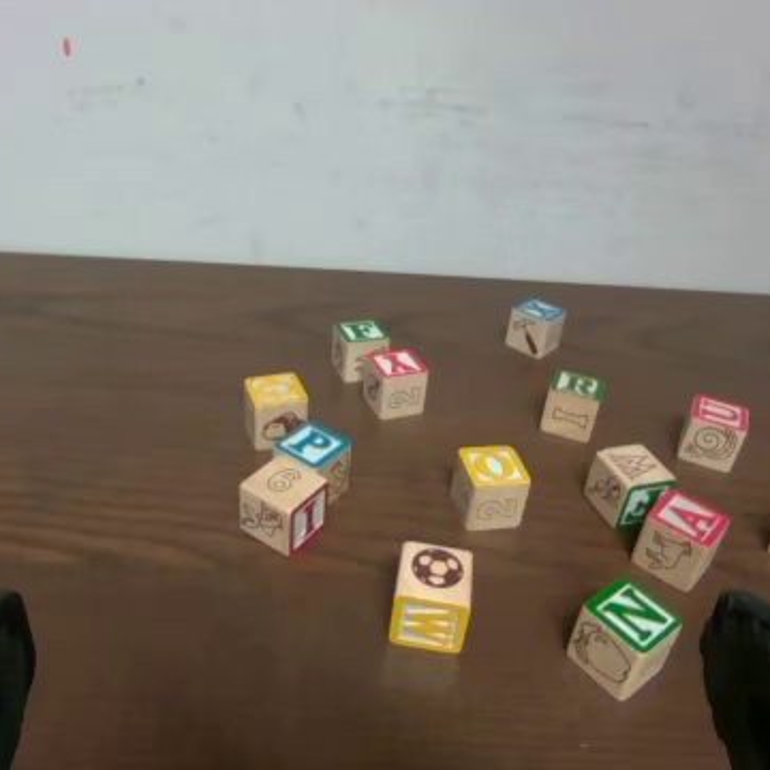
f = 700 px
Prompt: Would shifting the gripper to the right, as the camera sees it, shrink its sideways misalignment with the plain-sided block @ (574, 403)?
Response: yes

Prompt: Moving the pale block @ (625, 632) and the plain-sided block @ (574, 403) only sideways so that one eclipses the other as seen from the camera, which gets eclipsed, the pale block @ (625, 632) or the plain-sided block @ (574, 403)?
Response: the plain-sided block

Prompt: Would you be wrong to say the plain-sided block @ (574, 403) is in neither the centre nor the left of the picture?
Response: no

